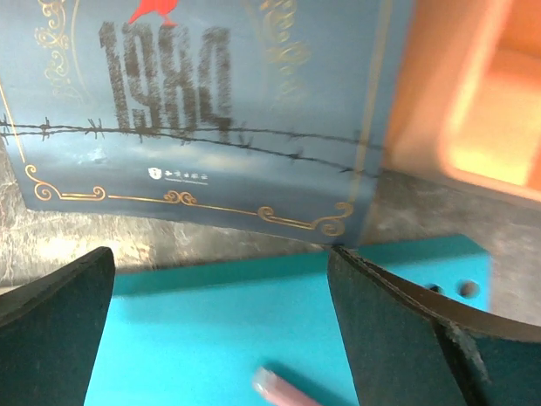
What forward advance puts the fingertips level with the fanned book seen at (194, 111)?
0.027 m
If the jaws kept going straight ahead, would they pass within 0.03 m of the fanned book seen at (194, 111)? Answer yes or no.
no
